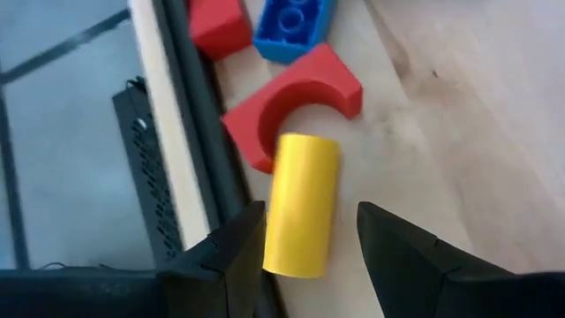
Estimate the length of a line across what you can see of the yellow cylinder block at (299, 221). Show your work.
Real span: about 6.0 cm
Edges: (292, 276), (312, 135)
Span in pixels = sqrt((312 - 292)^2 + (276 - 135)^2) = 142 px
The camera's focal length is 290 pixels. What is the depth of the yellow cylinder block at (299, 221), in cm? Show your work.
Distance = focal length * real span / span in pixels = 290 * 6.0 / 142 = 12.3 cm
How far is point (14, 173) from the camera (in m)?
1.305
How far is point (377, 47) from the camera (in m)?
0.154
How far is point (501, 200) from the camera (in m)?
0.130
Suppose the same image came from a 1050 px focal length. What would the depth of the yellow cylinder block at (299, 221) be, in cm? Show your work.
Distance = focal length * real span / span in pixels = 1050 * 6.0 / 142 = 44.4 cm
